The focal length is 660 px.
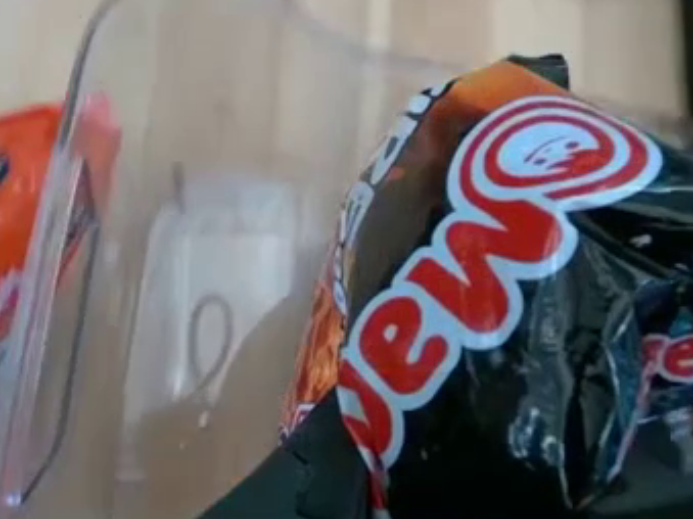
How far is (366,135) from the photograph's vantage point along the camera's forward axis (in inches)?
10.45

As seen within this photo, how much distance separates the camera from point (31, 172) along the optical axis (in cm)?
16.7

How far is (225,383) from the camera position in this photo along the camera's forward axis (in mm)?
227

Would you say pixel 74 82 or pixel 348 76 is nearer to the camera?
pixel 74 82

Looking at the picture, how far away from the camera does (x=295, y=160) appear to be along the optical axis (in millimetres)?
256

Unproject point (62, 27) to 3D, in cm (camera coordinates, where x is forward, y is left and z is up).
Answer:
(24.8, 10.6, 8.6)

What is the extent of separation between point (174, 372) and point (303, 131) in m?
0.104

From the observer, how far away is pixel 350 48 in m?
0.275

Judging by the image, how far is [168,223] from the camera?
23.7cm

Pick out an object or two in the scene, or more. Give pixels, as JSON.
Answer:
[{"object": "dark brown-black Maruchan packet", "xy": [510, 270]}]

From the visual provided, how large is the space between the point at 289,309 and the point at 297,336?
0.034ft

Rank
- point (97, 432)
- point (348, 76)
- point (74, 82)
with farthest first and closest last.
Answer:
point (348, 76), point (74, 82), point (97, 432)

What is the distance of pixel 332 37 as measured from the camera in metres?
0.274

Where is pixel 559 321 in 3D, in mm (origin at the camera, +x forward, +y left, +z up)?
(81, -26, -8)

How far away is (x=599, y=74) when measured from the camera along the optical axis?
301 mm

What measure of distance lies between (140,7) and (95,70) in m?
0.032

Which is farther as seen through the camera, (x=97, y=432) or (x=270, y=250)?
(x=270, y=250)

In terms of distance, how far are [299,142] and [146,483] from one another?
0.445 feet
